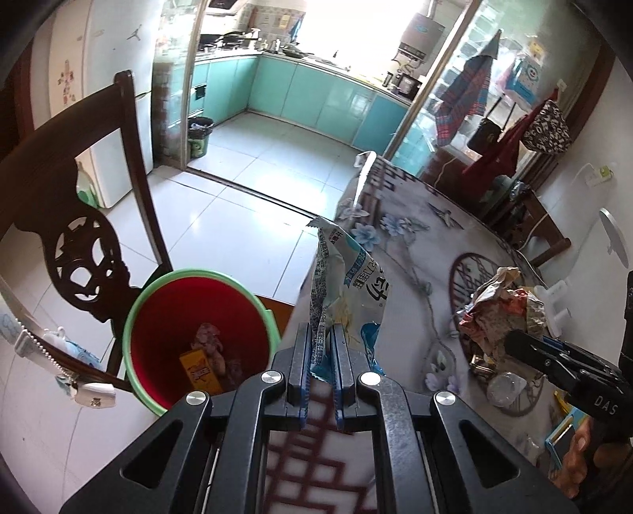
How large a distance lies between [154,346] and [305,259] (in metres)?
1.03

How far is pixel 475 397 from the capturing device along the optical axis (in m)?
0.30

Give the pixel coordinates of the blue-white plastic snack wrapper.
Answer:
(348, 285)

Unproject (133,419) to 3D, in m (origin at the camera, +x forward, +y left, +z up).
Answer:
(0.598, 0.708, -0.590)

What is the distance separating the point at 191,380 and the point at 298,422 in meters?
0.45

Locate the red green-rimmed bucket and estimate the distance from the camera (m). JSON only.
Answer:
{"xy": [197, 336], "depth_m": 0.475}

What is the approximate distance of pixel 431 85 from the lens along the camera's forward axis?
0.78 metres

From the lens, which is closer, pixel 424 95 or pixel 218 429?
pixel 218 429

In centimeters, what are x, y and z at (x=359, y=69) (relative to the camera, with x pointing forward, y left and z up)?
(207.5, -47.5, 223.9)

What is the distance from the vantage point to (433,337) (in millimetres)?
347

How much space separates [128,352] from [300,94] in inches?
105.39

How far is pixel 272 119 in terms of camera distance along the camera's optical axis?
7.699ft

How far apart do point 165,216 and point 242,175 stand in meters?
0.65

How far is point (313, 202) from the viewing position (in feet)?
5.42

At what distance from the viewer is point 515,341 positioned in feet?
0.41

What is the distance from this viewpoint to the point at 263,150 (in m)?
1.89

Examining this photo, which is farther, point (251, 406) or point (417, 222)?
point (417, 222)

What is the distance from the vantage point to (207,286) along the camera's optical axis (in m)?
0.38

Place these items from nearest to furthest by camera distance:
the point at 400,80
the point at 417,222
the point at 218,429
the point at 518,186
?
the point at 218,429 < the point at 417,222 < the point at 518,186 < the point at 400,80
